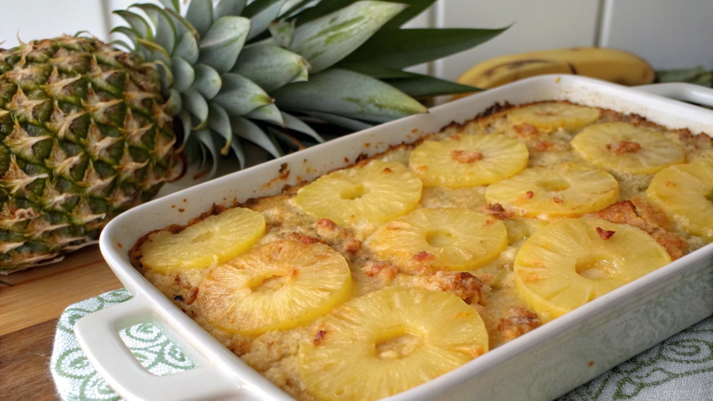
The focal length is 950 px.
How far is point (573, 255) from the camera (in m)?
0.505
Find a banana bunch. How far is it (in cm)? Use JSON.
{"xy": [561, 65], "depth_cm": 87.2}
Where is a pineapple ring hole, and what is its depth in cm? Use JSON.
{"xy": [397, 344], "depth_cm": 45.9}
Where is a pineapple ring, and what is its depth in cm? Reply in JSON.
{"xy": [275, 287], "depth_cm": 51.2}
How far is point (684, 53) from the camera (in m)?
1.021
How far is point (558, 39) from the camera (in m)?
0.988
